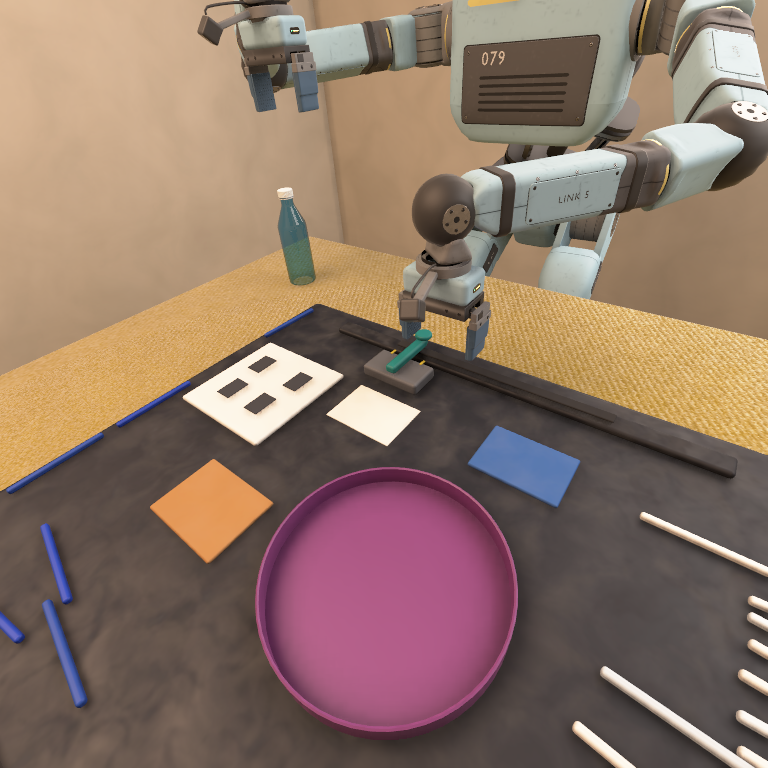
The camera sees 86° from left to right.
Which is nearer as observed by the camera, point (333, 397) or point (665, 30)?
point (333, 397)

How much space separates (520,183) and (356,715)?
0.525 m

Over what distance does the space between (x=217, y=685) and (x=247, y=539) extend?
5.24 inches

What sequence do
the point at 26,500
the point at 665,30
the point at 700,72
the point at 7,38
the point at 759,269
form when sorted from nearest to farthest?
the point at 26,500, the point at 700,72, the point at 665,30, the point at 7,38, the point at 759,269

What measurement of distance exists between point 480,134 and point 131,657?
3.815ft

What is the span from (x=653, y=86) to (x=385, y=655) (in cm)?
213.1

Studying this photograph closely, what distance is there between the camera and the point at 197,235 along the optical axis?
2166 millimetres

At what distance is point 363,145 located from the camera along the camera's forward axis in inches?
99.07

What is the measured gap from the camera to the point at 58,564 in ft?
1.420

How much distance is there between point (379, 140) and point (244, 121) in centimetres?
75.7

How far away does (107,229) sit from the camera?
1.835 m

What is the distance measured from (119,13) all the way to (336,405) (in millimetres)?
2041

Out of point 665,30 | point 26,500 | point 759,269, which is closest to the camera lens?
point 26,500

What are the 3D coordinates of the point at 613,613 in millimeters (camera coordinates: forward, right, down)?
(367, 204, 204)

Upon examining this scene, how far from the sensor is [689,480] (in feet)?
1.537

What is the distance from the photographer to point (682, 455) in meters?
0.484

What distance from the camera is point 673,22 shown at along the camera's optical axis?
73.4cm

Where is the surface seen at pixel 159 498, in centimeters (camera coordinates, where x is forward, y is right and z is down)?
(50.0, -27.2, 13.9)

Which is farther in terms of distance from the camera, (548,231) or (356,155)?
(356,155)

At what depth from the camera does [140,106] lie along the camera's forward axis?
1.777 metres

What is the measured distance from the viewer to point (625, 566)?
398 millimetres

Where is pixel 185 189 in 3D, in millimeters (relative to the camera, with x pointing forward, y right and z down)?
(2040, -982, -962)

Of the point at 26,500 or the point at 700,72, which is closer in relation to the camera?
the point at 26,500
